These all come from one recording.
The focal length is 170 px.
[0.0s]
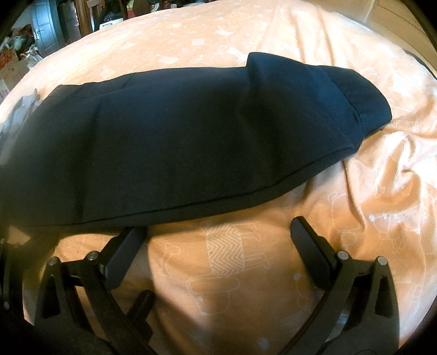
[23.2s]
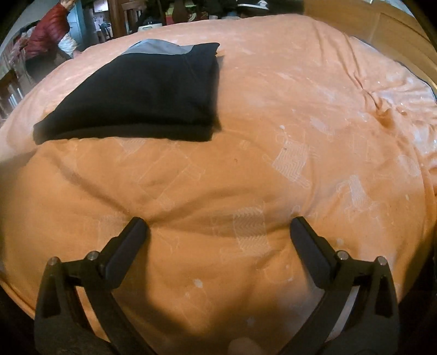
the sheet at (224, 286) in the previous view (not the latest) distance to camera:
0.086m
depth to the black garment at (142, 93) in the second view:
0.144m
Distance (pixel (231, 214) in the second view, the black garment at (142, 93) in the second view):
0.143m
